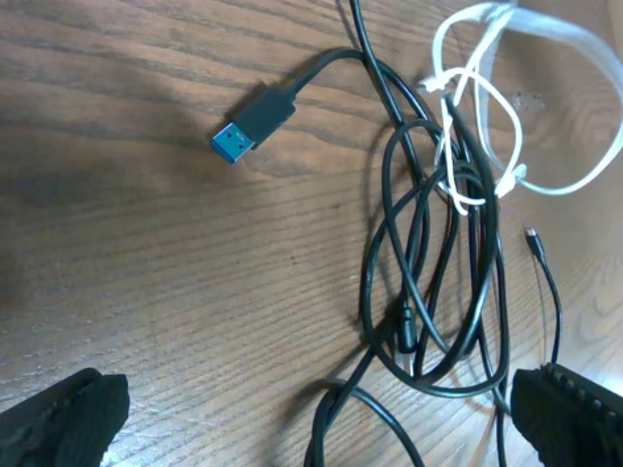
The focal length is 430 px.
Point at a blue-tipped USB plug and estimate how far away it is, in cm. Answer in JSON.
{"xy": [254, 124], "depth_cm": 17.5}
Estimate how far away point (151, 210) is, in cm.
14.7
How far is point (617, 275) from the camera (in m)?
0.592
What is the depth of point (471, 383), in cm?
28.4
